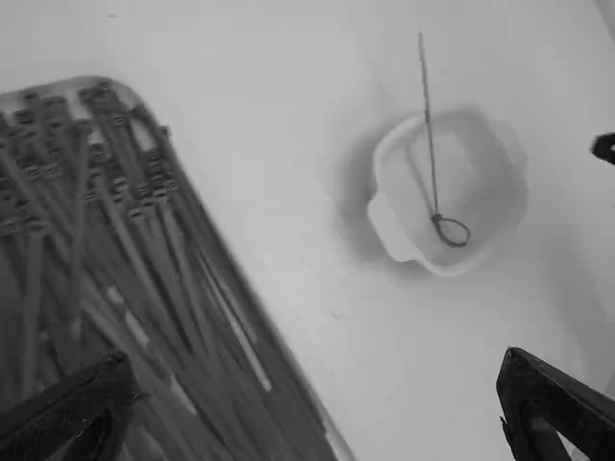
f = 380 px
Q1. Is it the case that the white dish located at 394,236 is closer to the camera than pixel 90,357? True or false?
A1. False

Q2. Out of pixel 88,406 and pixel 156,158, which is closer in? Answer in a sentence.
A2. For pixel 88,406 versus pixel 156,158, closer to the camera is pixel 88,406.

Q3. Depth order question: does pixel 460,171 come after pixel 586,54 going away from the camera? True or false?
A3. False

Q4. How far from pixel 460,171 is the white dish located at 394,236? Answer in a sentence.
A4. The distance from the white dish located at 394,236 to pixel 460,171 is 16.7 cm.

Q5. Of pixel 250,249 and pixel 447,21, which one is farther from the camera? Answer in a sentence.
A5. In terms of distance to the camera, between pixel 447,21 and pixel 250,249 the larger belongs to pixel 447,21.

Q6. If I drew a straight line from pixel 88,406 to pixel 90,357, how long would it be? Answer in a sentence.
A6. Pixel 88,406 and pixel 90,357 sit about 16.6 cm from each other.

